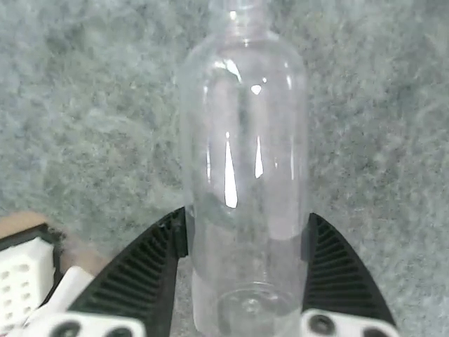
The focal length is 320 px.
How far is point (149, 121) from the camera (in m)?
0.152
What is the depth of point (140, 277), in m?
0.095
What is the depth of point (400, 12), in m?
0.139
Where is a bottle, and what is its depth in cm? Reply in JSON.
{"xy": [242, 77], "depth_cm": 13.0}
